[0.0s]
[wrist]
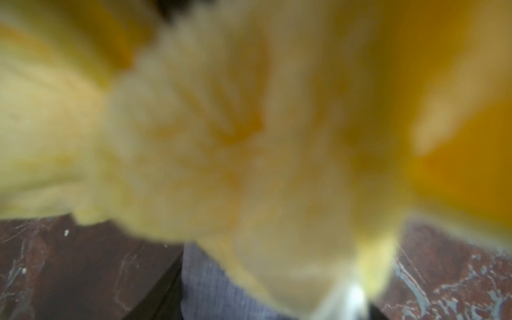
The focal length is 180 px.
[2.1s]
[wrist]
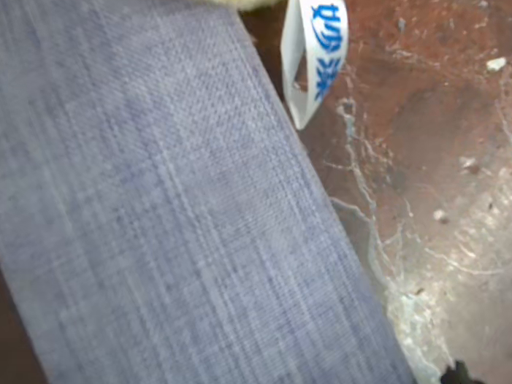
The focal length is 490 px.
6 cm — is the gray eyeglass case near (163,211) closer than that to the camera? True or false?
False
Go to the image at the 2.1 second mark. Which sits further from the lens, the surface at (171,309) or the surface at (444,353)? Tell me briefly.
My answer is the surface at (444,353).
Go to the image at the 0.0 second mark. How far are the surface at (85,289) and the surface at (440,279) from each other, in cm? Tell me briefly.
Roughly 19 cm.
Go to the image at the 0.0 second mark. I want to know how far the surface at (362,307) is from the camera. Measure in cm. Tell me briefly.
The surface at (362,307) sits about 7 cm away.
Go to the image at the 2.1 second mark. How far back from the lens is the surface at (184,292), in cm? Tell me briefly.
The depth is 8 cm.
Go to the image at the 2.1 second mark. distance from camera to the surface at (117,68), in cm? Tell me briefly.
I'd estimate 8 cm.
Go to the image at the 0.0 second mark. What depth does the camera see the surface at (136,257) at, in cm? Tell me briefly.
Looks like 10 cm.
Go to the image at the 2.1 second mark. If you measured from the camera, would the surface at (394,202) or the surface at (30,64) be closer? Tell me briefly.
The surface at (30,64) is closer.
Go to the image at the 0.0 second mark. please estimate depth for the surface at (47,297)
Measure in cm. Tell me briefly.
Close to 10 cm.
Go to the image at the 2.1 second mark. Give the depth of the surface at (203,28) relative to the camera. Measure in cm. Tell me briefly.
Roughly 8 cm.
